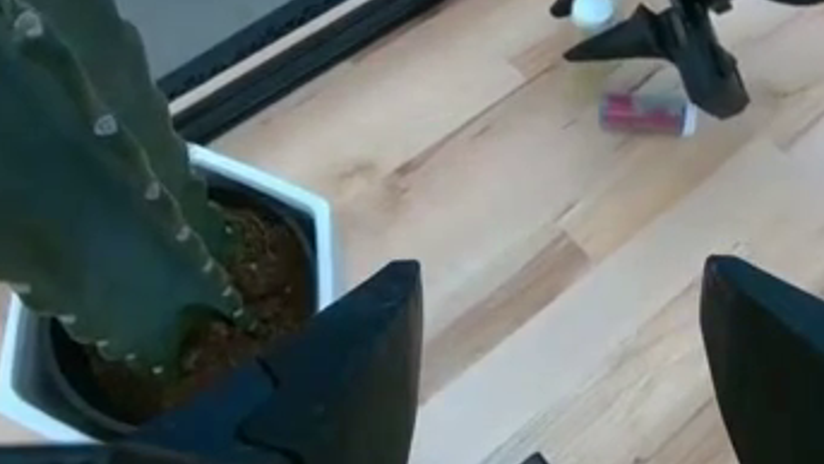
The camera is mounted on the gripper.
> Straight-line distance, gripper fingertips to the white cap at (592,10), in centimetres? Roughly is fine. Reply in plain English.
The Euclidean distance from the gripper fingertips to the white cap at (592,10) is 41 centimetres.
